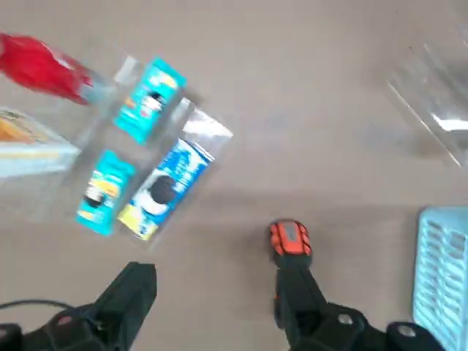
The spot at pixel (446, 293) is 10.6 centimetres above the table.
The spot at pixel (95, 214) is 12.6 centimetres above the table.
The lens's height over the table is 55.8 centimetres.
